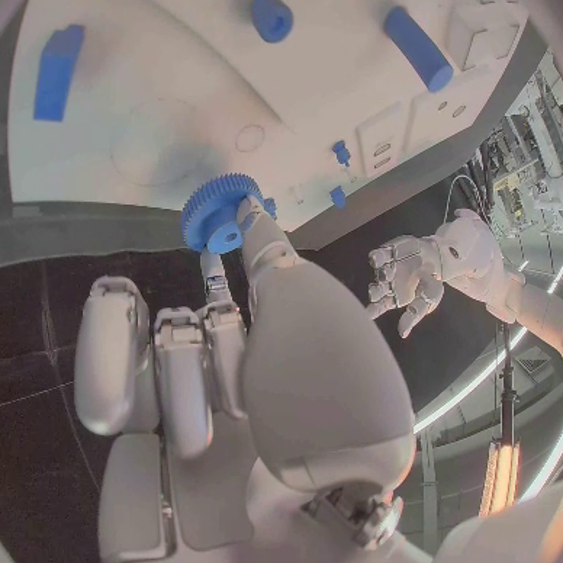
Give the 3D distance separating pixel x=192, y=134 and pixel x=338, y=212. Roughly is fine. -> About 358 millimetres, straight-line.
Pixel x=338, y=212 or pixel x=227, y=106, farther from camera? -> Probably pixel x=338, y=212.
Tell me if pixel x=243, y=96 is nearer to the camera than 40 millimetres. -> no
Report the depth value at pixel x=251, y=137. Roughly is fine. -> About 126 millimetres from the camera.
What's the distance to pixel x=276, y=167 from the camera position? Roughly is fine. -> 174 millimetres or so.
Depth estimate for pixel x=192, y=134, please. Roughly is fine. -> Somewhere near 100 millimetres.
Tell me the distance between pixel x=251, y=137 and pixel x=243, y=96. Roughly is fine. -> roughly 34 millimetres
